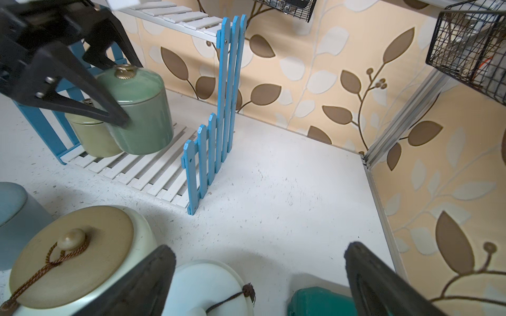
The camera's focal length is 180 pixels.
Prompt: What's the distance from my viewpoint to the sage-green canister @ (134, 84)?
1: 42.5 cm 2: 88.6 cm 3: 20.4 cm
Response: 3

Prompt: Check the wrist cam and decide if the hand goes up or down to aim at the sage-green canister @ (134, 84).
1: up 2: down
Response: 1

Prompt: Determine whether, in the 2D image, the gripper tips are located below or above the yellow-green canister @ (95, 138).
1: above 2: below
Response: 2

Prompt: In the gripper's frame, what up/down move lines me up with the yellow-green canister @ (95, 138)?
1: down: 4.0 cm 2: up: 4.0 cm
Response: 1

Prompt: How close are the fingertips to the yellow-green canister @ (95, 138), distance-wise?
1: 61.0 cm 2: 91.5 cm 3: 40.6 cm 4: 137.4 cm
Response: 3

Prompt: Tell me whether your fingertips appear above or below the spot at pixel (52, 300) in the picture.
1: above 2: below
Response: 1

